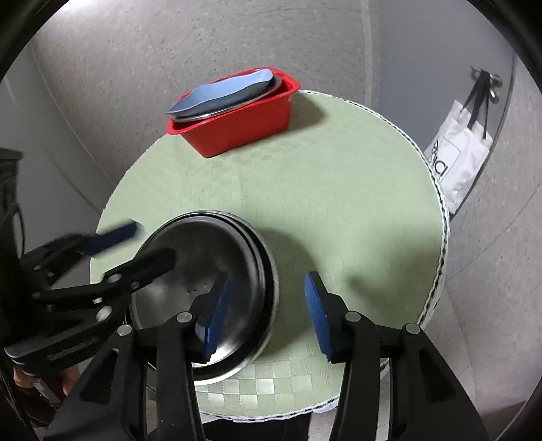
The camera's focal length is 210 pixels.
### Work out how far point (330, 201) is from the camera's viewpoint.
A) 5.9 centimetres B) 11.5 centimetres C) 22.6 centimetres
C) 22.6 centimetres

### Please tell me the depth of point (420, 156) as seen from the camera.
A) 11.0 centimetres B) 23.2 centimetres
B) 23.2 centimetres

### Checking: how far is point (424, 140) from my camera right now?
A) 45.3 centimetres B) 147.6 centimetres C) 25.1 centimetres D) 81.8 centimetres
D) 81.8 centimetres

